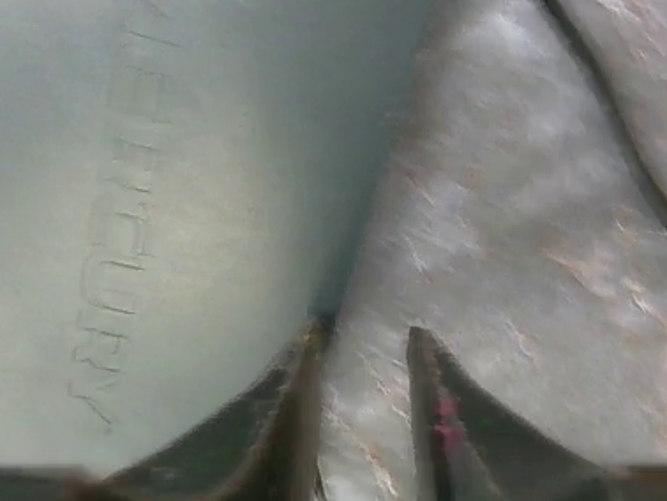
Input: How far away does the spot at (41,408) sit from the point where this was shot in centimeters?
Output: ~19.2 cm
Input: What's the distance to the spot at (507,387) from the camera position in centimeters?
Output: ~18.7 cm
Input: Give me the depth of the spot at (607,87). Report lengths in centimeters.
Output: ~15.6 cm
Input: How far away from the viewer does the spot at (46,429) sit in centimeters?
Output: ~19.3 cm
